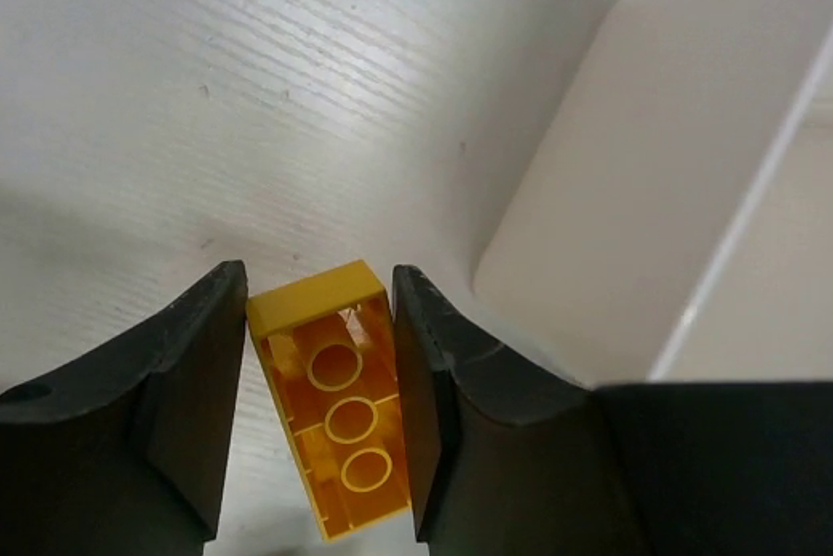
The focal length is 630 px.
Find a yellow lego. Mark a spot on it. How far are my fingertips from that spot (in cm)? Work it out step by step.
Where the fingertips would meet: at (330, 277), depth ≈ 14.9 cm
Yellow lego: at (321, 329), depth ≈ 14.3 cm
Forward = object depth - fingertip depth = 14.3 - 14.9 = -0.6 cm
Right of the fingertips ≈ -0.2 cm
Down from the fingertips ≈ 1.1 cm
Distance = √(forward² + right² + down²) = √((-0.6)² + (-0.2)² + 1.1²) = 1.3 cm
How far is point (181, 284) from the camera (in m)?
0.193
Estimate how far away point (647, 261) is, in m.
0.154
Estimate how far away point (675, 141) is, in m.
0.165
